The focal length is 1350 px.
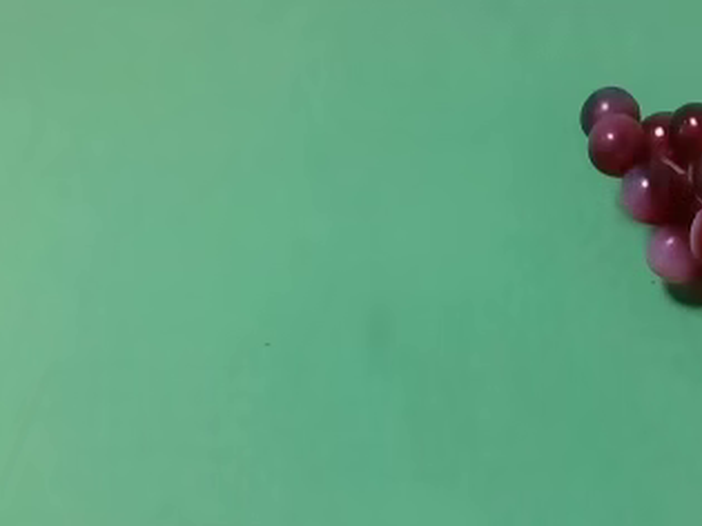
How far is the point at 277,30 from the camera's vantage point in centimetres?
44.8

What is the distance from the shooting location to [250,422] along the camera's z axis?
0.354 meters

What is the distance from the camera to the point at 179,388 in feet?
1.197

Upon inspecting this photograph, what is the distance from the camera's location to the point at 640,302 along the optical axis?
35.8 centimetres

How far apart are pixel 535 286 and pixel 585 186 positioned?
3.9 centimetres

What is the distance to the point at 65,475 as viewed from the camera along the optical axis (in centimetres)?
35.4

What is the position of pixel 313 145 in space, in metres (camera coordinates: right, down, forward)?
(-0.011, -0.035, 0.414)

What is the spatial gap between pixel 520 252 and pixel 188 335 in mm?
94

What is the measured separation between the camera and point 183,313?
0.381m

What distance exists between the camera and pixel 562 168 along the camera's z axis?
39.3cm

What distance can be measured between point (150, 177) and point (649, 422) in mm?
171

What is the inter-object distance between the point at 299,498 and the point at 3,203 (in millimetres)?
143

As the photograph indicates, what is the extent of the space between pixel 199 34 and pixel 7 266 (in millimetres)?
104

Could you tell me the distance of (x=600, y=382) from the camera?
343mm

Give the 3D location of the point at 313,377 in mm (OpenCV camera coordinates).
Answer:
(-10, 30, 360)

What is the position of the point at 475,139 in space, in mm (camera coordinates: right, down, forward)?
(37, -37, 405)

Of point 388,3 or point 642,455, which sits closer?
point 642,455

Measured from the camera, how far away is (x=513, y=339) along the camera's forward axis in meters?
0.356

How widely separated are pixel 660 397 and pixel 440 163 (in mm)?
104
